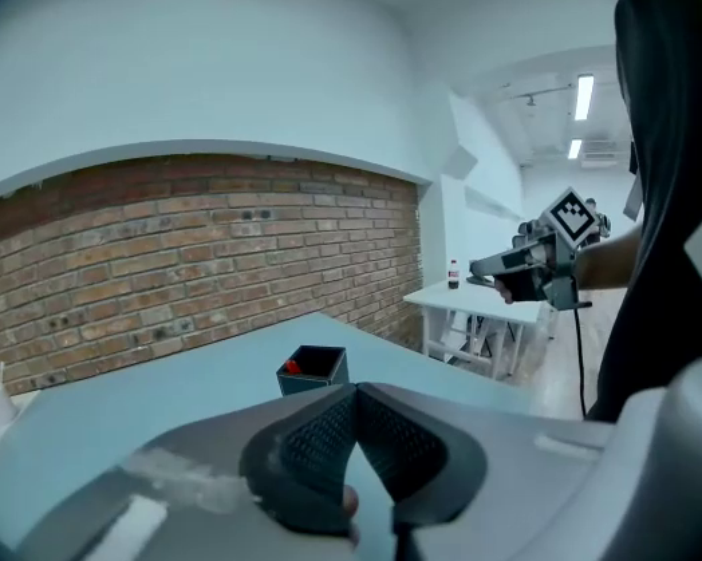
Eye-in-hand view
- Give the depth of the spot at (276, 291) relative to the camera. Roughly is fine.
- 752 mm
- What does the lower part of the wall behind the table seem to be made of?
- It seems to be made of bricks.
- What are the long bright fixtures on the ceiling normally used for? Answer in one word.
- Lighting
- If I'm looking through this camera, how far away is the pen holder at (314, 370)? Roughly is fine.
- 332 mm
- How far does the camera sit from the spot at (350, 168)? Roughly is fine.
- 921 mm
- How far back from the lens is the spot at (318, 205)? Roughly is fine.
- 832 mm
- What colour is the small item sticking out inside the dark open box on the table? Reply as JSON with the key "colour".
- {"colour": "red"}
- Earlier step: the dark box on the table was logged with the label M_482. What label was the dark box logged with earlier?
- The dark box was logged with the label M_482.
